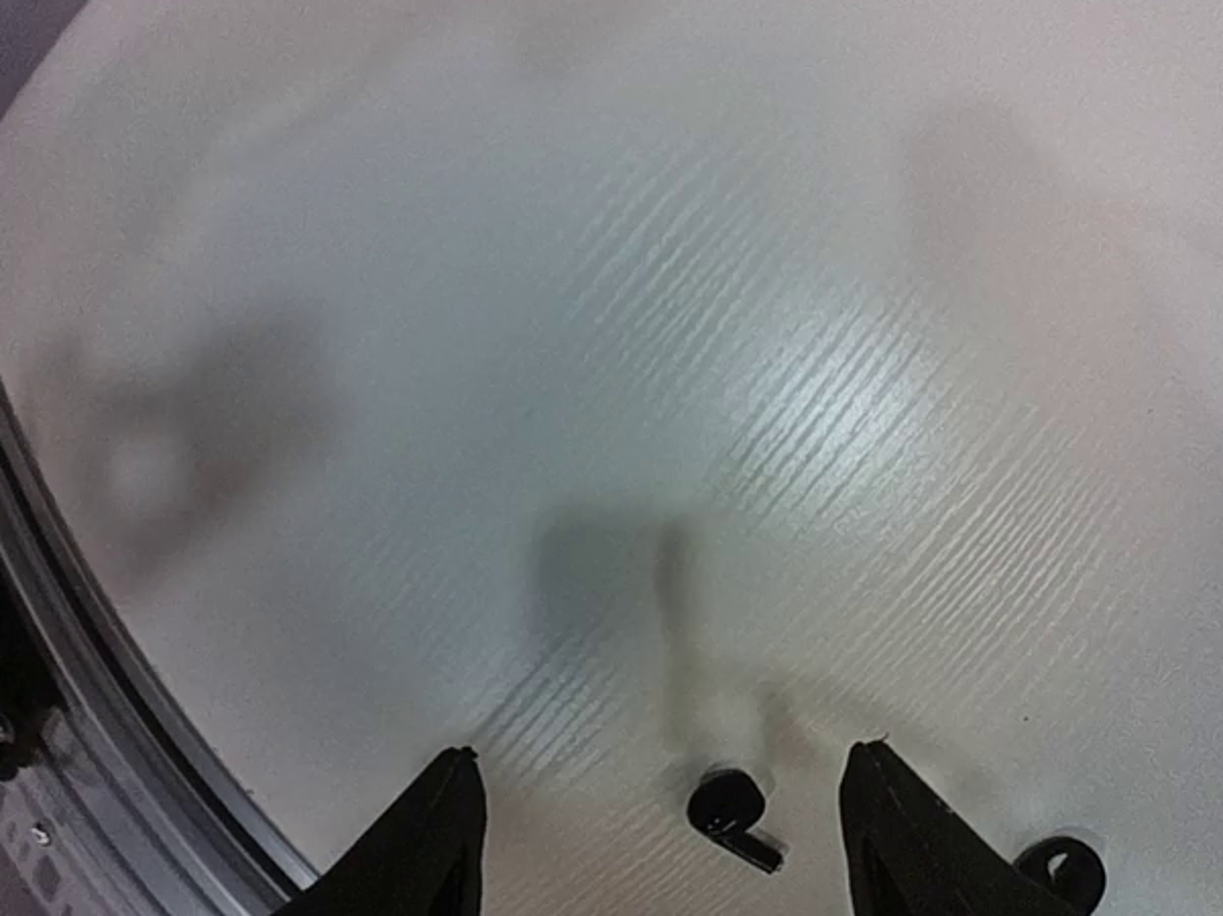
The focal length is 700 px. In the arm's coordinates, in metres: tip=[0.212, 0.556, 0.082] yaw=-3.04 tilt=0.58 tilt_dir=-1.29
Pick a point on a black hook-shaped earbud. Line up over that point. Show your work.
Black hook-shaped earbud: pixel (725, 805)
Where the gripper would land: (696, 681)
Error right in the image: about 0.008 m
Error up in the image: about -0.032 m
Image right, in the arm's axes = (cos(yaw), sin(yaw)) = (cos(-3.04), sin(-3.04)) = (-0.995, -0.101)
Image up, in the arm's axes = (-sin(yaw), cos(yaw)) = (0.101, -0.995)
Move = error right * image right + error up * image up = 0.008 * (-0.995, -0.101) + (-0.032) * (0.101, -0.995) = (-0.011, 0.031) m
Goal = tip + move = (0.212, 0.556) + (-0.011, 0.031) = (0.201, 0.587) m
Distance to move = sqrt((-0.011)^2 + 0.031^2) = 0.033 m
Lined up already (within 0.02 m)? 0.033 >= 0.02, so no
